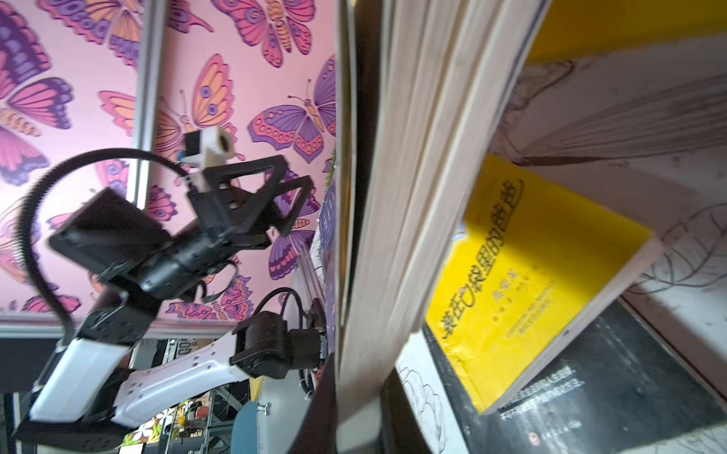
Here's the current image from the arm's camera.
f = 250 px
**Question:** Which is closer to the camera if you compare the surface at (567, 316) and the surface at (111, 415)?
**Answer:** That would be the surface at (567, 316).

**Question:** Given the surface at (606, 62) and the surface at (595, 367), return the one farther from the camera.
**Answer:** I think the surface at (606, 62).

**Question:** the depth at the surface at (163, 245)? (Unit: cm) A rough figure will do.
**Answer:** Maybe 27 cm.

